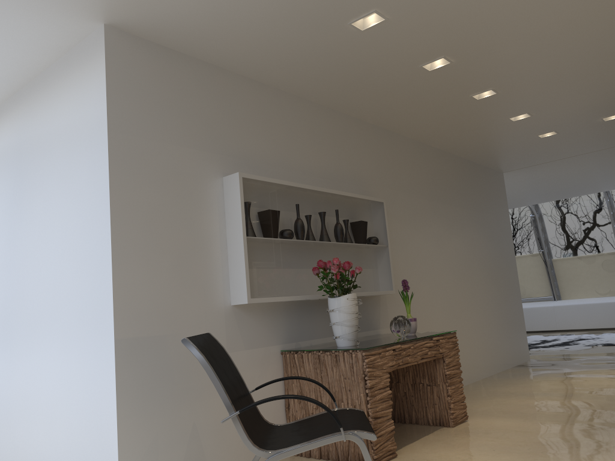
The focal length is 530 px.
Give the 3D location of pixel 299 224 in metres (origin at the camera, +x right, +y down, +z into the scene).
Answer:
(-0.06, -0.05, 4.17)

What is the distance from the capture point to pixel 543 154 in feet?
24.6

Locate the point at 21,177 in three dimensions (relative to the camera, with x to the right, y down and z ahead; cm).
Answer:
(-214, -40, 399)

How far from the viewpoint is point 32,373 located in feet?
12.1

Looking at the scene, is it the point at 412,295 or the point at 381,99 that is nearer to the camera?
the point at 412,295

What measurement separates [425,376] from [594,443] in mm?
1318

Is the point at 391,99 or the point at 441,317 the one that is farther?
the point at 441,317

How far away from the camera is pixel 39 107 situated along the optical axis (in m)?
3.86

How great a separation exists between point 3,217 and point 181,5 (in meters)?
2.28

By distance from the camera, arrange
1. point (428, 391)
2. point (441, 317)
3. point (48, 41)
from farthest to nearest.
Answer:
point (441, 317), point (428, 391), point (48, 41)

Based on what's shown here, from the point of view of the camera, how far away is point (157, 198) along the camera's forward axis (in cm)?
340

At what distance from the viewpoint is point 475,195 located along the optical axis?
7.41 m

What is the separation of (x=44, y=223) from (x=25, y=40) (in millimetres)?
1204

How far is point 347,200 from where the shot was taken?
15.5 ft

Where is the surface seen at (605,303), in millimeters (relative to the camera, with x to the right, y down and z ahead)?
(6674, 1637, 11945)

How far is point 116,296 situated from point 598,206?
1191 centimetres

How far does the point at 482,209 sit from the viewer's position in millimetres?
7517

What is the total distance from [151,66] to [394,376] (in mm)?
3176

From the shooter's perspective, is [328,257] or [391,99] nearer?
[328,257]

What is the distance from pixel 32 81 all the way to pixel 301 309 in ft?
8.75

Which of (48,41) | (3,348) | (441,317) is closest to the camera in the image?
(48,41)

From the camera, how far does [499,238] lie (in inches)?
309

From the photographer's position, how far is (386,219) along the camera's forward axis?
5.17m
